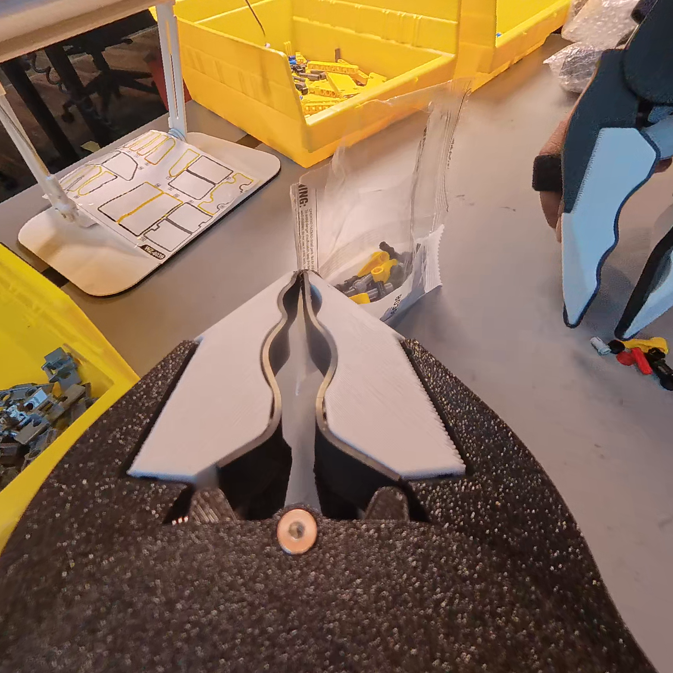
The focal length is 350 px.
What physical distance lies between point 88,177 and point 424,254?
319 mm

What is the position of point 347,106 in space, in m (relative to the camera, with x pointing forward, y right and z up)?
(0.301, 0.008, 0.210)

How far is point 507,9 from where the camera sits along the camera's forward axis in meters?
0.476

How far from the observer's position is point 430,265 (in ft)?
0.744

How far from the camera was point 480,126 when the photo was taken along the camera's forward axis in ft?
1.214

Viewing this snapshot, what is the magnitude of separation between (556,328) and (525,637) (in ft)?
0.715

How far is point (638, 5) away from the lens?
0.511 feet

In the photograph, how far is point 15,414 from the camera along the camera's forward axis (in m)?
0.187

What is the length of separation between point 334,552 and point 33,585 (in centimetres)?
4.3

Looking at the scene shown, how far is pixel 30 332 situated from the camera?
0.234 m

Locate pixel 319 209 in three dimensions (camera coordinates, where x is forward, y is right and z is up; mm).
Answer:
(137, -8, 52)

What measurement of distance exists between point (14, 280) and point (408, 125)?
0.187 m

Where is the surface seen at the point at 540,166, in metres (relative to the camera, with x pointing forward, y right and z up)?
(0.216, 0.123, 0.106)

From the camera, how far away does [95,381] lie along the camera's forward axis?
0.208 m

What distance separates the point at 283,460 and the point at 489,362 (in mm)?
133

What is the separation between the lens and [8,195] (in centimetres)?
150.8

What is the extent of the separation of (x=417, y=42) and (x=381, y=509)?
18.84 inches

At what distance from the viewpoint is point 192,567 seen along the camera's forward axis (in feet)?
0.161
